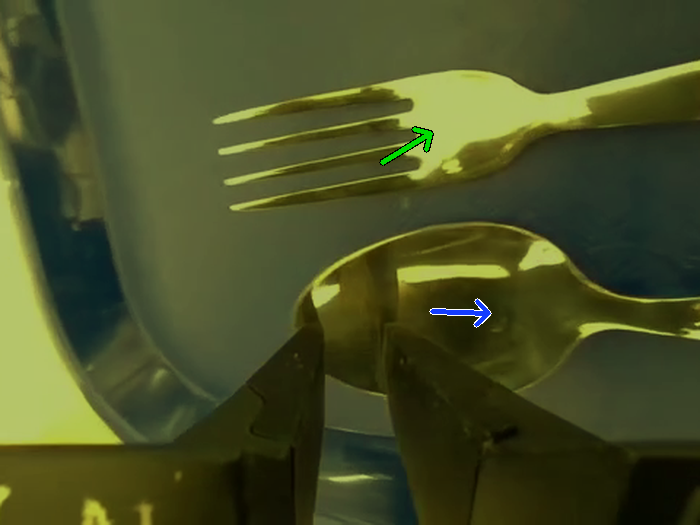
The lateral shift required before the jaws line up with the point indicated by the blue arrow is 1 inch right.
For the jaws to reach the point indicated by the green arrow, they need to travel 1 inch right, 2 inches up and 1 inch forward.
